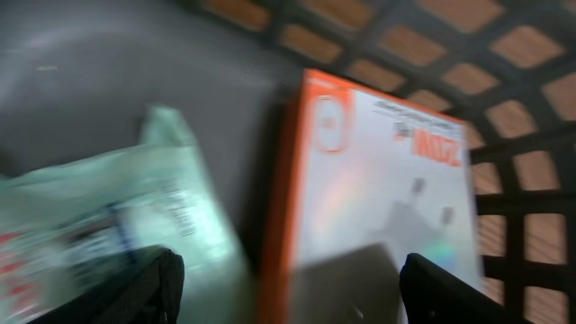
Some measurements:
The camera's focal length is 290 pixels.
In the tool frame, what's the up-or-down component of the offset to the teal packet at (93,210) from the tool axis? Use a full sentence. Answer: In the eye-in-hand camera, the up/down gap between the gripper's aim and the teal packet at (93,210) is 14 mm up.
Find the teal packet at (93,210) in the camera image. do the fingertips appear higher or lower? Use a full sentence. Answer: In the camera image, the fingertips appear lower than the teal packet at (93,210).
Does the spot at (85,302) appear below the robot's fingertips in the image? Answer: Yes.
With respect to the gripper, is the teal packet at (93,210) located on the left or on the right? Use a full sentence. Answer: The side of the gripper that the teal packet at (93,210) is on is the left.
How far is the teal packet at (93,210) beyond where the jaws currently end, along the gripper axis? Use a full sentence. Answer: The fingertips would come level with the teal packet at (93,210) after a forward move of 11 mm.
